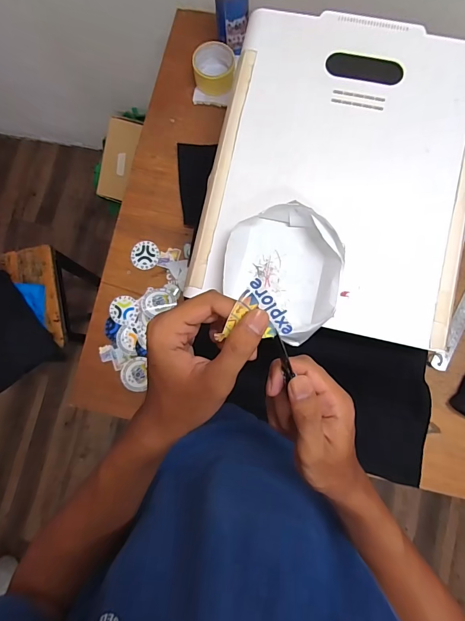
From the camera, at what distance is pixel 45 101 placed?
5.167ft

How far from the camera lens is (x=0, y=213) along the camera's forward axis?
1.657m

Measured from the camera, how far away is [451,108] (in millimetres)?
553

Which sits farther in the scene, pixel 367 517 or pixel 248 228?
pixel 248 228

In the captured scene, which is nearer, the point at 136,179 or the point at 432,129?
the point at 432,129

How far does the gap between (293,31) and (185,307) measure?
0.575m

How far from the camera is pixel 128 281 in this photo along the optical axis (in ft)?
2.341

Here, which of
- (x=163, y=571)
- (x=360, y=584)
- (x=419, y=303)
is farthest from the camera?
(x=419, y=303)

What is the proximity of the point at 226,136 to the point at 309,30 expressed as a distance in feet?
0.730

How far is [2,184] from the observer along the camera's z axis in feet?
5.477

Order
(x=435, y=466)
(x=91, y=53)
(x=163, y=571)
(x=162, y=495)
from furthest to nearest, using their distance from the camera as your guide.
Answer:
(x=91, y=53)
(x=435, y=466)
(x=162, y=495)
(x=163, y=571)

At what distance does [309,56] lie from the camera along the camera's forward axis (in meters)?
0.575

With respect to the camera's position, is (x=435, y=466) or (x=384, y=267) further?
(x=435, y=466)

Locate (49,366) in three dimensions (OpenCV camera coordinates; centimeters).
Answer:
(-77.6, 23.8, 150.4)

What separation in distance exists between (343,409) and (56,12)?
5.852ft

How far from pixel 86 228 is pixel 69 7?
0.824 metres

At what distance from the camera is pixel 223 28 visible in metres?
0.713

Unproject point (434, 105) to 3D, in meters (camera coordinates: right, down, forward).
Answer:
(0.317, -0.322, 0.557)

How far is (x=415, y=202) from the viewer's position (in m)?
0.545

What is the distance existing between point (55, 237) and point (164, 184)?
1.084m

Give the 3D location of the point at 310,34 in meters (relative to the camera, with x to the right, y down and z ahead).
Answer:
(0.128, -0.452, 0.580)

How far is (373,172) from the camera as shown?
0.554m

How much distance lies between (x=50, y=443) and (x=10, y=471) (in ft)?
0.648
